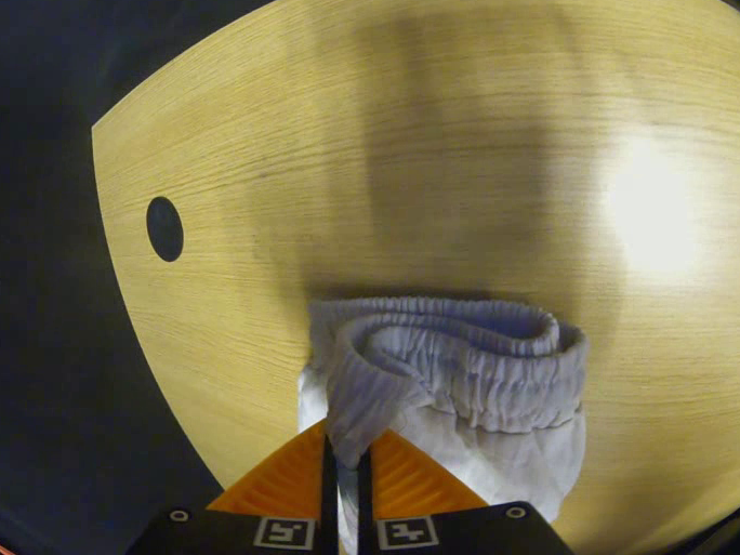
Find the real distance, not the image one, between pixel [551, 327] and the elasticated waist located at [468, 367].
4.0 centimeters.

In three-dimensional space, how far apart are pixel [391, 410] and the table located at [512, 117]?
14.3 centimeters.

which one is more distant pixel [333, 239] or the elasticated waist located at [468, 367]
Pixel [333, 239].

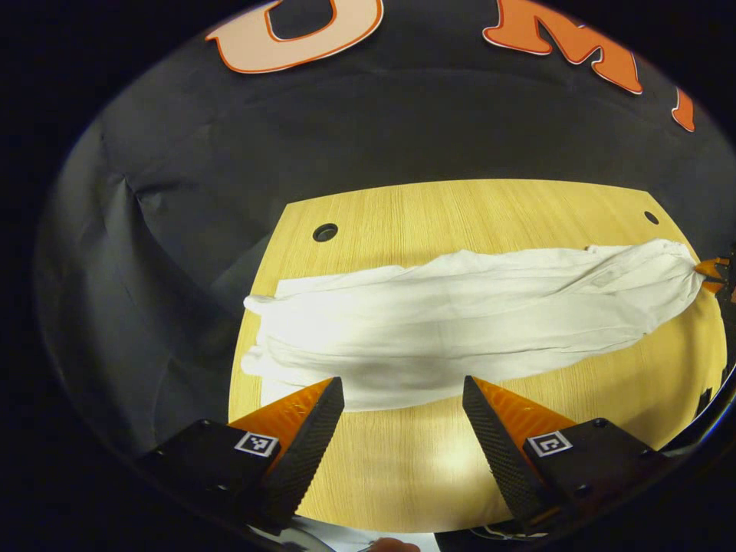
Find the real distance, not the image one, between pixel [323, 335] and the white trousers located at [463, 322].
21.1 centimeters.

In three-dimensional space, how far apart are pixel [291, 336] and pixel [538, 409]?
36.2 centimeters.

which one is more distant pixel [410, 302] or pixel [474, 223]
Pixel [474, 223].

